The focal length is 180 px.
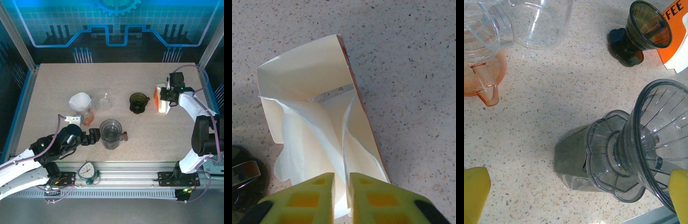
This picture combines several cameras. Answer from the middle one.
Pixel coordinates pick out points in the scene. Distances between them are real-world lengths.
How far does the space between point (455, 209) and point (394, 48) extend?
0.585 feet

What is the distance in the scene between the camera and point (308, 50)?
0.10 meters

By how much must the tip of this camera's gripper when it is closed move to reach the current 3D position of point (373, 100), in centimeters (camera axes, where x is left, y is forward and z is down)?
(-3.3, 11.1, -4.8)

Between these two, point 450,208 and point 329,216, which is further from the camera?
point 450,208

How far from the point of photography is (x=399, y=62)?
0.21 m

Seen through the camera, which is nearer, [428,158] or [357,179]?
[357,179]

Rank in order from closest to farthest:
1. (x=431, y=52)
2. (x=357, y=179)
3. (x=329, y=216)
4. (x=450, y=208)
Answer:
(x=329, y=216), (x=357, y=179), (x=450, y=208), (x=431, y=52)

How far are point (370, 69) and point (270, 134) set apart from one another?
0.457ft

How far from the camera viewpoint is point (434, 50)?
8.04 inches

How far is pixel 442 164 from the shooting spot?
0.19 metres

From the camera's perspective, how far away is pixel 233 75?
22.9 centimetres

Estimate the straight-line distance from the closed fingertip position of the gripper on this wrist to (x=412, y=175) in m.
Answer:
0.12

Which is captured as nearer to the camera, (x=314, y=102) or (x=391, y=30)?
(x=314, y=102)

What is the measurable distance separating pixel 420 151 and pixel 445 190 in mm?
43

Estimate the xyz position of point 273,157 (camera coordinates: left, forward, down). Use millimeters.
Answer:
(81, 207, 53)

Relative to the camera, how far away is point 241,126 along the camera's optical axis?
217 millimetres

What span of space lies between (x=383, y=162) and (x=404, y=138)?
3.4 cm

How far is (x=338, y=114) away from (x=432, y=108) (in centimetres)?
10.0

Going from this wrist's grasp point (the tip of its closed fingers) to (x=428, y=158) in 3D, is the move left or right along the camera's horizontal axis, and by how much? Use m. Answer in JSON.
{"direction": "right", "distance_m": 0.087}

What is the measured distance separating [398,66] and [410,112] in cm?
5.4

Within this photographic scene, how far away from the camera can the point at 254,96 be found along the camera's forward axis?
0.728ft

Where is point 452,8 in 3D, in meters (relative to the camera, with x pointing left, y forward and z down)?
(-0.123, 0.209, -0.118)

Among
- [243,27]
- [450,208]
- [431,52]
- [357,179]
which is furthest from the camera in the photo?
[243,27]

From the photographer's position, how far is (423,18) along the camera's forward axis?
0.21 metres

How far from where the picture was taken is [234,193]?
0.19 metres

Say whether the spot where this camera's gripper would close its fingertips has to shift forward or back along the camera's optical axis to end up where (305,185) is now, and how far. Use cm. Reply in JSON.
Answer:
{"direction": "back", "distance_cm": 1.8}

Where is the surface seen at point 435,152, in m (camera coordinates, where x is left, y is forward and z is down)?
(-0.094, 0.188, 0.042)
